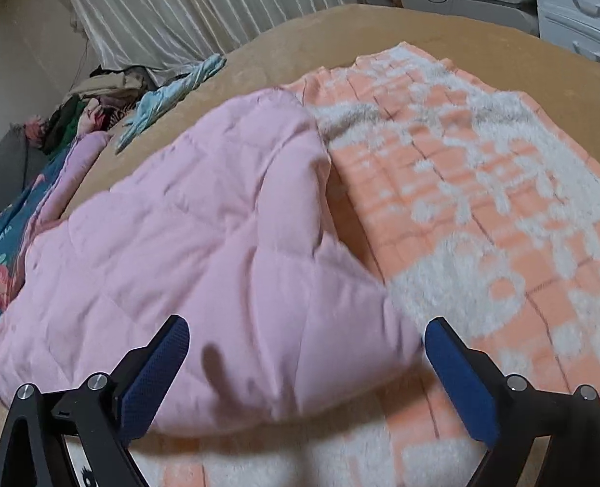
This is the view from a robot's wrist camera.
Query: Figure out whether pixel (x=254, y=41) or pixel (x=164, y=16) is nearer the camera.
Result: pixel (x=254, y=41)
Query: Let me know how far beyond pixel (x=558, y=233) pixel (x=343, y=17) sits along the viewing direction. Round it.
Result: approx. 0.68 m
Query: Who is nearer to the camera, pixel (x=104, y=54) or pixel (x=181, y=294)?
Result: pixel (x=181, y=294)
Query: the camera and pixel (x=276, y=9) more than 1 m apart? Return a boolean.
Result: true
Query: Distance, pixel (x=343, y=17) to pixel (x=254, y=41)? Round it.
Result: approx. 0.53 m
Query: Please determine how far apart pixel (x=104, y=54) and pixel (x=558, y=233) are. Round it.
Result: approx. 2.95 m
